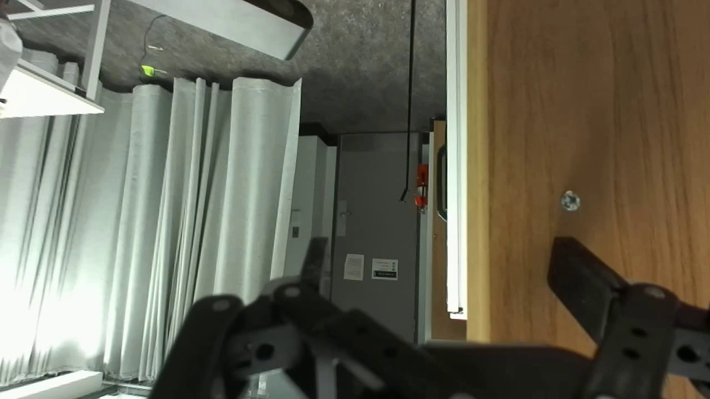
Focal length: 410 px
Is the spot at pixel 361,218 nearer to the camera than the spot at pixel 105,204, or the other way round?
=> The spot at pixel 105,204.
Please tell me the depth of the spot at pixel 378,241 as seen from the camera. (in cm)
=> 363 cm.
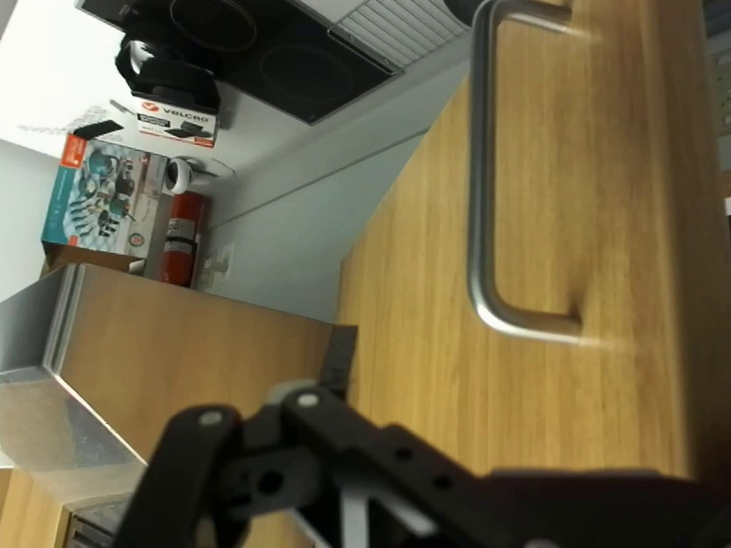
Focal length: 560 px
Is the spot at pixel 89,355 nearer to the camera than the spot at pixel 131,183, or the other way round?
=> The spot at pixel 89,355.
Please tell me the depth of the spot at pixel 232,119 as seen from the camera. (in cm)
=> 140 cm.
